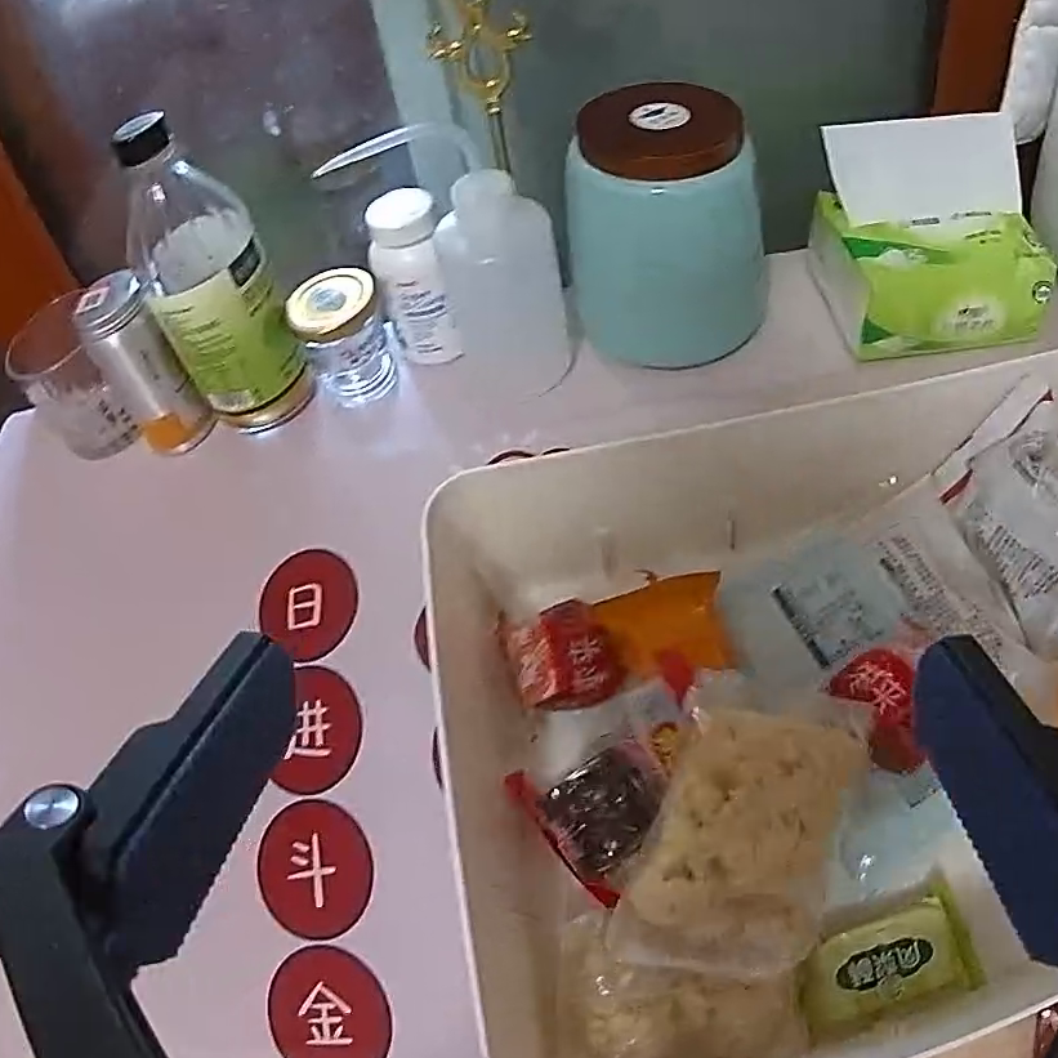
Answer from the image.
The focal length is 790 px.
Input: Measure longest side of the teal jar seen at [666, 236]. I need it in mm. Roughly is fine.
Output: 158
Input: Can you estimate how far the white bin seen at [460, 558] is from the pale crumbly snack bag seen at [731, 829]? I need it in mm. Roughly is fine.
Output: 151
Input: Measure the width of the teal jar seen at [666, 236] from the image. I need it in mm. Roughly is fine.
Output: 102
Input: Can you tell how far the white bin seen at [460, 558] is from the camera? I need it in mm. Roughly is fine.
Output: 315
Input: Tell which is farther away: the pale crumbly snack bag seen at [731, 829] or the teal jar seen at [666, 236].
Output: teal jar
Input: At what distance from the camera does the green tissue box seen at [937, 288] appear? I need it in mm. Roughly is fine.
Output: 399
